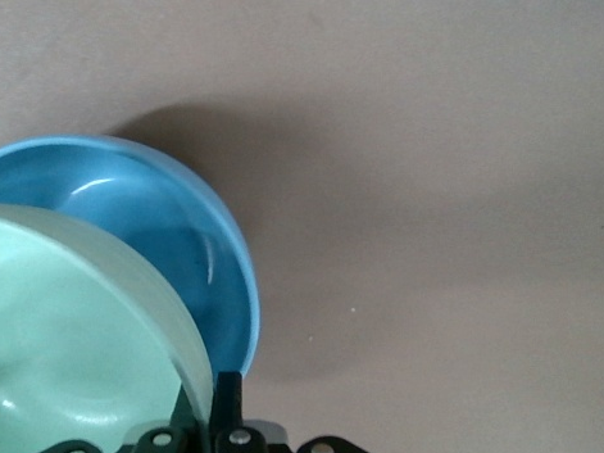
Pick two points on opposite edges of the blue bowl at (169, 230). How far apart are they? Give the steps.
True size ≈ 11.8 cm
Opposite edges: (4, 146), (259, 310)
Apparent size = √((259 - 4)² + (310 - 146)²) = 303 px
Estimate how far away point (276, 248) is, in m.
0.229
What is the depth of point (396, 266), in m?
0.223
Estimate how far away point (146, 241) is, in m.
0.223
